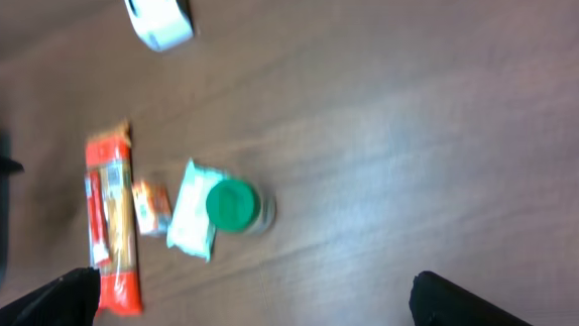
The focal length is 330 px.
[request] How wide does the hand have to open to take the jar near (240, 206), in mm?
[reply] 61 millimeters
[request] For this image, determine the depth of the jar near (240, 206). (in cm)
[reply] 39.0 centimeters
